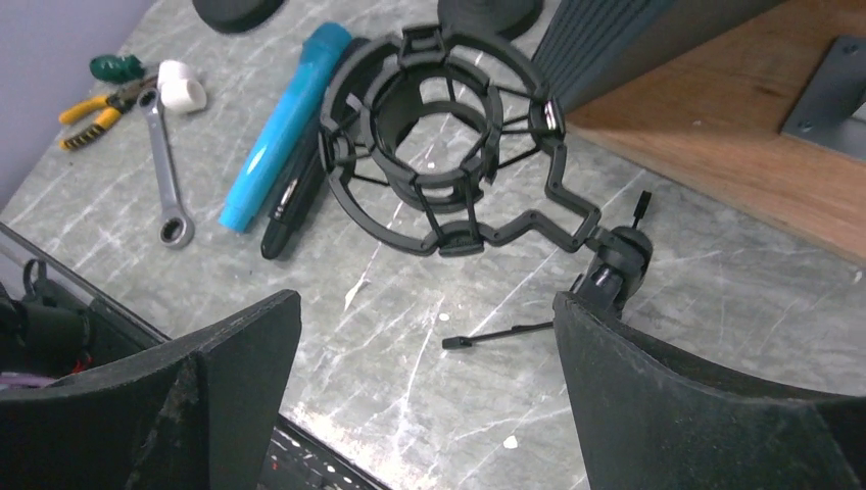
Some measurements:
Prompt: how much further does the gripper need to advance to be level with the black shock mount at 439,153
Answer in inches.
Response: Approximately 9.9 inches

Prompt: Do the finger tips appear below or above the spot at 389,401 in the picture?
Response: Above

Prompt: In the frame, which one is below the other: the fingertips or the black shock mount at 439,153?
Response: The fingertips

